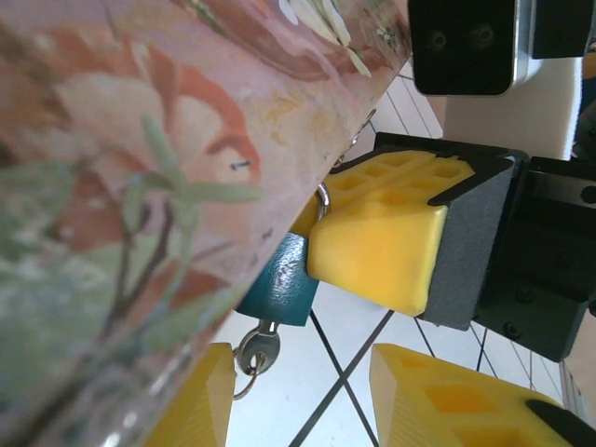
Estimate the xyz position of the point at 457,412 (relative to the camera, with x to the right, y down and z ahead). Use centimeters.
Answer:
(2.7, 3.1, 6.1)

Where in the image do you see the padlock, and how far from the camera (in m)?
(279,284), 0.098 m

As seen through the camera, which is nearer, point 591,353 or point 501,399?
point 501,399

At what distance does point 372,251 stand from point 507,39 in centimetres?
8.7

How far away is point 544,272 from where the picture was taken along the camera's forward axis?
0.417 ft

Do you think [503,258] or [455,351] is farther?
[455,351]

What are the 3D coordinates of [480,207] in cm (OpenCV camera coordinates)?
(5.4, -0.5, 10.7)

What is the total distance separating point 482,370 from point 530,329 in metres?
0.23

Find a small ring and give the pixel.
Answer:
(244, 382)

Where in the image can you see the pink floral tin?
(140,186)

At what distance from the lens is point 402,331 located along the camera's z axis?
0.780 ft

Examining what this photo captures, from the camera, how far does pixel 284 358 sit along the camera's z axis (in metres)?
0.15

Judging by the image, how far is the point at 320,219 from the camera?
103mm

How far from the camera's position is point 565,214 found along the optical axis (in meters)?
0.13

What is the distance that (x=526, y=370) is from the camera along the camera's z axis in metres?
0.42

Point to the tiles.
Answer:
(289, 410)

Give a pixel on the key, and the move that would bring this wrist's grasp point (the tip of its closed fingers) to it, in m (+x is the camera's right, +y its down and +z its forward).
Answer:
(256,352), offset (-0.013, 0.002, 0.010)

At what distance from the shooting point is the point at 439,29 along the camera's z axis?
135 millimetres

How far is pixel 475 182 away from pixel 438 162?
0.02 meters

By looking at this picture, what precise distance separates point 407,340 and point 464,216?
0.521 ft

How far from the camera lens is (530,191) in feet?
0.43

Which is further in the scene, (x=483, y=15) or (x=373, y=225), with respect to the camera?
(x=483, y=15)
